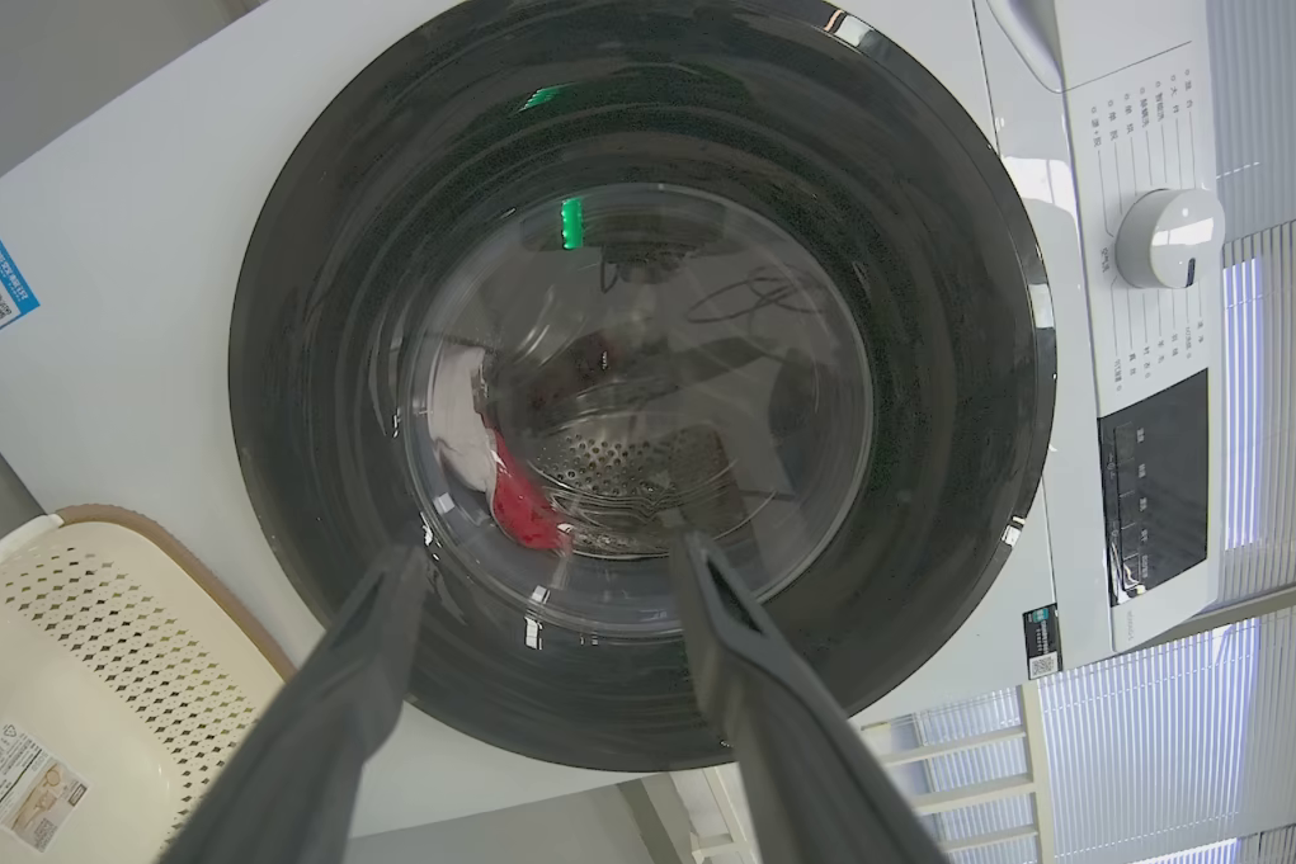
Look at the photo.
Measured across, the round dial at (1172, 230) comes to 6 centimeters.
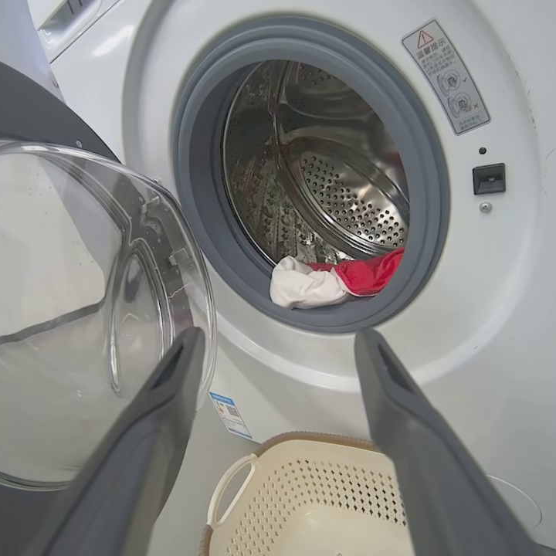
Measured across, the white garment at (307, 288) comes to 5 centimeters.
